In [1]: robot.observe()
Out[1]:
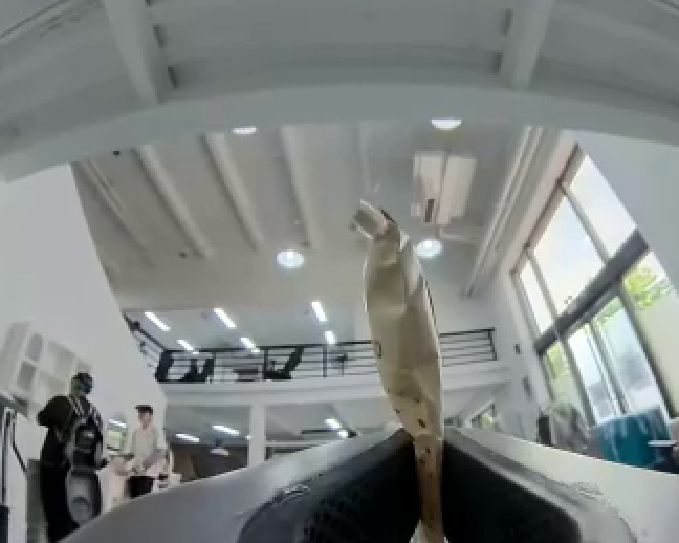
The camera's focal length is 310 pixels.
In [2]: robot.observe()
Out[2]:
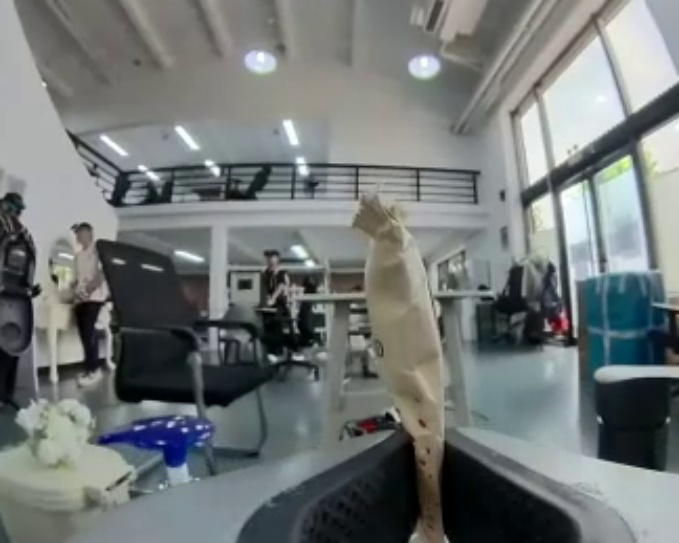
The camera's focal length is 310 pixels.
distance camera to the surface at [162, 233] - 602 centimetres
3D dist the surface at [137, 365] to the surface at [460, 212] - 561 centimetres
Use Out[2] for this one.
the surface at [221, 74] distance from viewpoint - 566 centimetres
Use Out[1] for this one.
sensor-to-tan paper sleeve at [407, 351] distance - 9 centimetres
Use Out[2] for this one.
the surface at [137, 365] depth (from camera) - 105 centimetres
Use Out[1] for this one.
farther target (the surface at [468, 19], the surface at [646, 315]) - the surface at [646, 315]
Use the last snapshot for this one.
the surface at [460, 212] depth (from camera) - 560 centimetres
